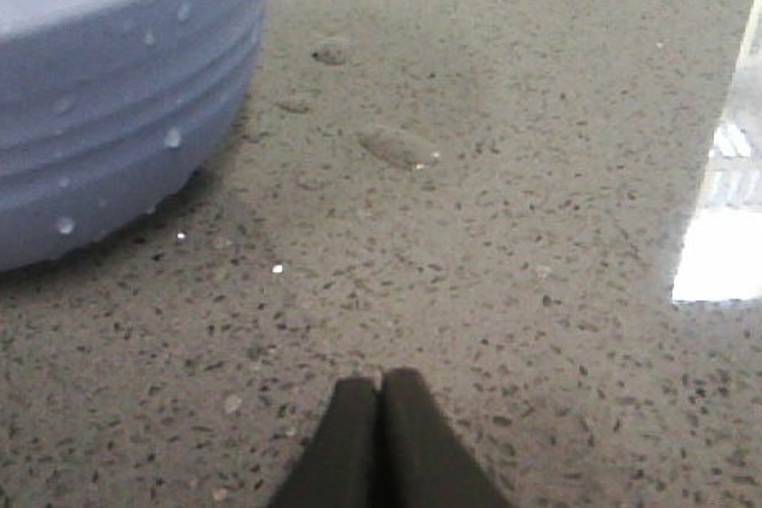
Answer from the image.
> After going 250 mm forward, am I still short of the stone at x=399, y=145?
no
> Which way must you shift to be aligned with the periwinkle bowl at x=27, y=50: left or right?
left
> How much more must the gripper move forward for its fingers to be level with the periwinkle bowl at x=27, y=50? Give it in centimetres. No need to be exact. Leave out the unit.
3
